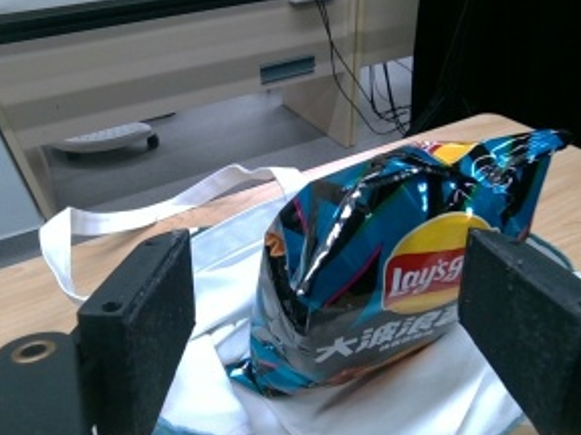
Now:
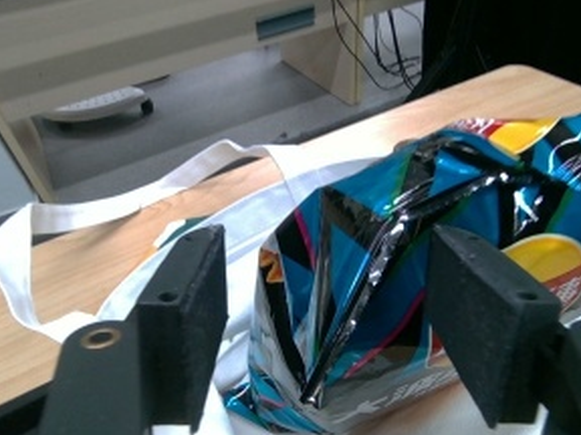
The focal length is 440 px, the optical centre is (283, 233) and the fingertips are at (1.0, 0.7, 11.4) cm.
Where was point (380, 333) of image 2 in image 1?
[346, 273]
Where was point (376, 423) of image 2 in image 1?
[355, 387]
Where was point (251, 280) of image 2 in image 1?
[255, 272]
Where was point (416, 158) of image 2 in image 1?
[377, 161]
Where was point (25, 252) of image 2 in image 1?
[66, 247]
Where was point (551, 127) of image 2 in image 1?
[473, 147]
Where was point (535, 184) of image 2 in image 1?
[453, 177]
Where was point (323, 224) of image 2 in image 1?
[312, 203]
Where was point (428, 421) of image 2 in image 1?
[394, 380]
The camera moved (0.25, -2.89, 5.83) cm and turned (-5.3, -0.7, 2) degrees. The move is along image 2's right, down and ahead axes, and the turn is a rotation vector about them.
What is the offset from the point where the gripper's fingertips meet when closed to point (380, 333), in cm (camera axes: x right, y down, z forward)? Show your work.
Match in image 1: (346, 273)
Lens distortion: small
Without the rotation = (346, 273) rotated by (5.3, 0.7, -2) degrees = (352, 230)
Disparity in y = 230 − 333 = -103 px
Pixels from centre = 230 − 233 = -3 px
Depth = (focal length × move down − pixels from centre × move ahead) / disparity = (440 × (-2.89) − (-3) × 5.83) / (-103) = (-1271.6 − (-17.49)) / (-103) = -1254.11 / (-103) = 12.2 cm
Right of the camera = (x − centre x) × depth / focal length = (380 − 283) × 12.2 / 440 = 2.7 cm
Down from the camera = (y − centre y) × depth / focal length = (333 − 233) × 12.2 / 440 = 2.8 cm
From the fingertips = (right, down, depth) − fingertips = (2.7, 2.8, 12.2) − (1.0, 0.7, 11.4) = (1.7, 2.1, 0.8) cm
If I closed now, would that point be between the fingertips? no
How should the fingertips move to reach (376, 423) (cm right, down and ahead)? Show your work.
Match in image 1: (355, 387)
Lens distortion: small
Without the rotation = (355, 387) rotated by (5.3, 0.7, -2) degrees = (363, 340)
Disparity in y = 340 − 423 = -83 px
Pixels from centre = 340 − 233 = 107 px
Depth = (focal length × move down − pixels from centre × move ahead) / disparity = (440 × (-2.89) − 107 × 5.83) / (-83) = (-1271.6 − 623.81) / (-83) = -1895.41 / (-83) = 22.8 cm
Right of the camera = (x − centre x) × depth / focal length = (376 − 283) × 22.8 / 440 = 4.8 cm
Down from the camera = (y − centre y) × depth / focal length = (423 − 233) × 22.8 / 440 = 9.8 cm
From the fingertips = (right, down, depth) − fingertips = (4.8, 9.8, 22.8) − (1.0, 0.7, 11.4) = (3.8, 9.1, 11.4) cm
If I closed now, would that point be between the fingertips? no
